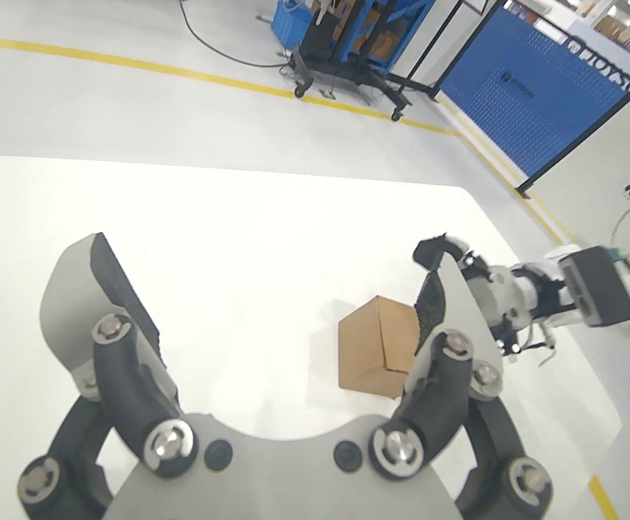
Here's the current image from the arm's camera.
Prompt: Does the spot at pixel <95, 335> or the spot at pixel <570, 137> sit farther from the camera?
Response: Measured from the camera, the farther of the spot at pixel <95, 335> and the spot at pixel <570, 137> is the spot at pixel <570, 137>.

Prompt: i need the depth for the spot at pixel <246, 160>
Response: The spot at pixel <246, 160> lies at roughly 1.43 meters from the camera.

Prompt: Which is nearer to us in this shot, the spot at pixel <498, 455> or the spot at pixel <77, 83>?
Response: In the depth comparison of the spot at pixel <498, 455> and the spot at pixel <77, 83>, the closer one is the spot at pixel <498, 455>.

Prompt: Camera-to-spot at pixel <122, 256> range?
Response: From where the picture was taken, the spot at pixel <122, 256> is about 0.30 meters away.

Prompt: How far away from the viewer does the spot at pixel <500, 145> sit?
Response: The spot at pixel <500, 145> sits 3.04 meters from the camera.

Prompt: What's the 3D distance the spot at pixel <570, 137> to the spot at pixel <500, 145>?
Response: distance from the spot at pixel <570, 137> to the spot at pixel <500, 145> is roughly 0.58 meters

